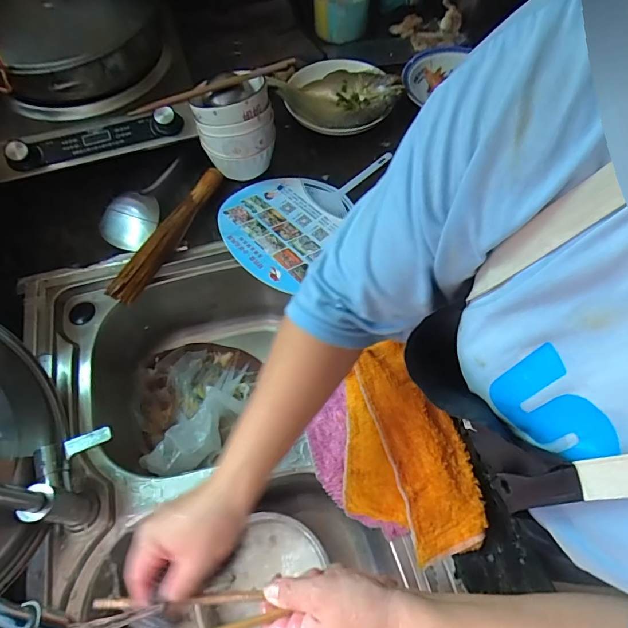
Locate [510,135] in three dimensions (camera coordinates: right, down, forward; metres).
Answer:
(0.095, -0.086, 0.201)

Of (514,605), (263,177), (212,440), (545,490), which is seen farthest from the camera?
(263,177)

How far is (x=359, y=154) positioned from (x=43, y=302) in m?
0.562

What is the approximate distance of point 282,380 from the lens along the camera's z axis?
1.195 feet

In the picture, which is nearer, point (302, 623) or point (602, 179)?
point (602, 179)

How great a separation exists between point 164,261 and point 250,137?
0.734 feet

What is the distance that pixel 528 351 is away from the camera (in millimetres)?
245

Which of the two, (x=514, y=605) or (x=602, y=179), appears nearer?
(x=602, y=179)

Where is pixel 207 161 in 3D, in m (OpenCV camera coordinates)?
(-0.182, -0.260, 0.710)

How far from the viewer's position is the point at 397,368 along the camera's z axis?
0.515m

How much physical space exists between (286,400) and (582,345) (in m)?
0.229

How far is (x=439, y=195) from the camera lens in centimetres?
23.8

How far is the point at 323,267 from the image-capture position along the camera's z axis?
358mm

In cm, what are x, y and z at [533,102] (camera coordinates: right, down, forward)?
(10.1, -9.7, 19.1)

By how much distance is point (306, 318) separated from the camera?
36.0 cm

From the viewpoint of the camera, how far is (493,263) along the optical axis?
256 mm

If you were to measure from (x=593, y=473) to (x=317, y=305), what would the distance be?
219 mm

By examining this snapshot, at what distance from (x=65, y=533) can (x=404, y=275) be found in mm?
458

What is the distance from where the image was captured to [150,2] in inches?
28.83

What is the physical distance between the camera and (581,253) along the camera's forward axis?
199 millimetres

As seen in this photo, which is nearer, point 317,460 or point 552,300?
point 552,300

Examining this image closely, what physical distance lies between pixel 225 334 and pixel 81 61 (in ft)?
1.540

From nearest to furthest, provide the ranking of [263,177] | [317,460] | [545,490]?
1. [545,490]
2. [317,460]
3. [263,177]
